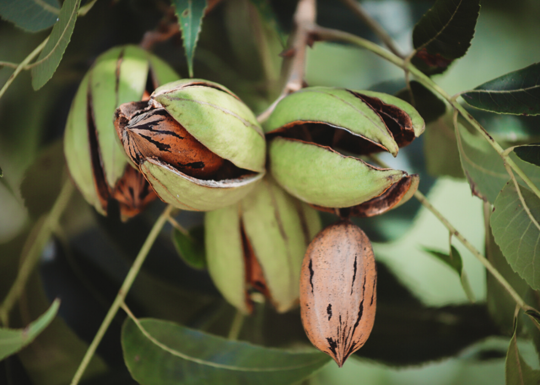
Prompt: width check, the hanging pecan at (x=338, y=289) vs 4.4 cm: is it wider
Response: no

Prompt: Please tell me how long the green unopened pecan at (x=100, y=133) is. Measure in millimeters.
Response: about 52 mm

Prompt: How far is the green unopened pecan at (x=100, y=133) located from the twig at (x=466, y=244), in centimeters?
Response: about 11.5 cm

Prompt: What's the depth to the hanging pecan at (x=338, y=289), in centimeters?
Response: about 15.5 cm

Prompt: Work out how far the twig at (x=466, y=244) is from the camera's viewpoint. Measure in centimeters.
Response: about 17.2 cm

